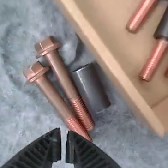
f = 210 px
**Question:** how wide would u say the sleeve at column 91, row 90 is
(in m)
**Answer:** ~0.018 metres

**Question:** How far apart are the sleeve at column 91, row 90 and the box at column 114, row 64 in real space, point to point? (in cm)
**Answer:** ~3.6 centimetres

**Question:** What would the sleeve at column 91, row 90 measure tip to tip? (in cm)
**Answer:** ~3.6 centimetres

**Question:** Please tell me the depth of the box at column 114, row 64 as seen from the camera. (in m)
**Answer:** ~0.121 metres

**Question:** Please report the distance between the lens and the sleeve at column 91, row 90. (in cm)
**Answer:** ~15.2 centimetres

